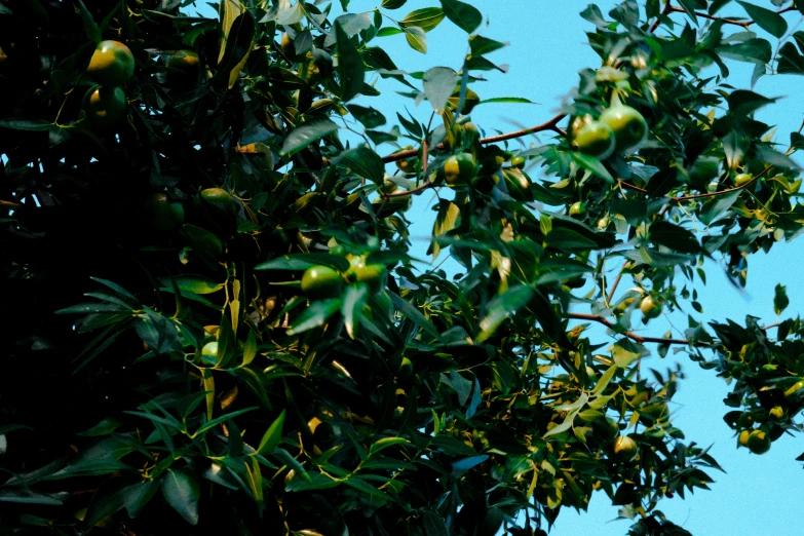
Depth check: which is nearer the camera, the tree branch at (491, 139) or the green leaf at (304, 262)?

The green leaf, by the look of it.

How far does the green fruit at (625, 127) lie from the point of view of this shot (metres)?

It's roughly 1.29 m from the lens.

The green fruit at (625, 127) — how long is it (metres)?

Approximately 0.06 m.

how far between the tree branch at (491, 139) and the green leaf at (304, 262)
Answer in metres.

Just about 0.36 m.

